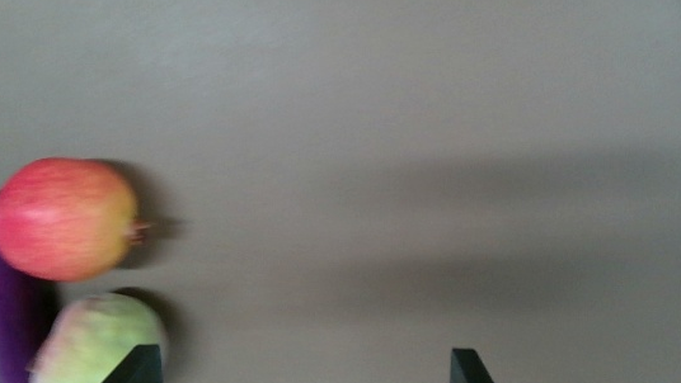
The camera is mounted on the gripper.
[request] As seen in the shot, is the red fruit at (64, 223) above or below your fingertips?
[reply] In the shot, the red fruit at (64, 223) is above the fingertips.
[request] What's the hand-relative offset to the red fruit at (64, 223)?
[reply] Head 14.6 cm to the left, 2.2 cm up and 11.8 cm forward.
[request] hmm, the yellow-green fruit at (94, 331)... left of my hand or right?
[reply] Left.
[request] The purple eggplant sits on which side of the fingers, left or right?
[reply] Left, I think.
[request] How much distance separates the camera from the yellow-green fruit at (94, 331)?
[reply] Its depth is about 29.7 cm.
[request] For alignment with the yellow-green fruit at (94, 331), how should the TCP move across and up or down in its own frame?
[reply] Aligning the claw with the yellow-green fruit at (94, 331) in the end effector's frame takes 13.9 cm to the left and 4.7 cm down.
